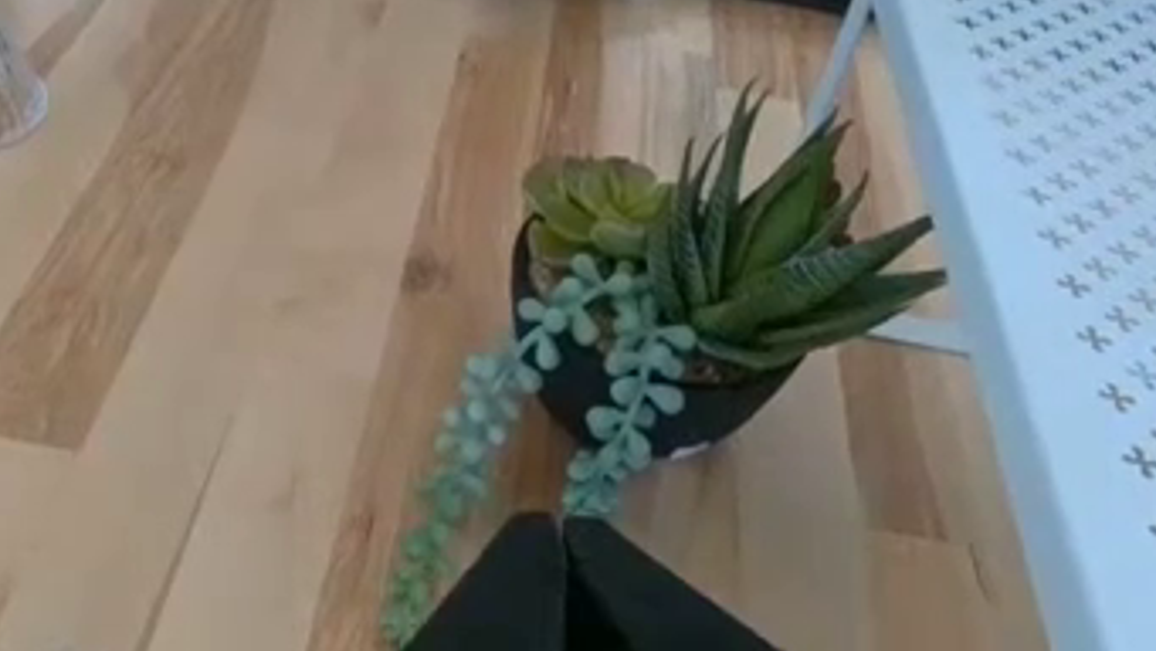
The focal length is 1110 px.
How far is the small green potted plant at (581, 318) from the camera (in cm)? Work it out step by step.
Real span ≈ 8.5 cm
Opposite edges: (523, 232), (674, 453)
Apparent span = √((674 − 523)² + (453 − 232)²) = 268 px
Depth = focal length × real span ÷ apparent span = 1110 × 8.5 ÷ 268 = 35.2 cm
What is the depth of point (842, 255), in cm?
29.8
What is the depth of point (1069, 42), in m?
0.307
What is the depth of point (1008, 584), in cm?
36.7
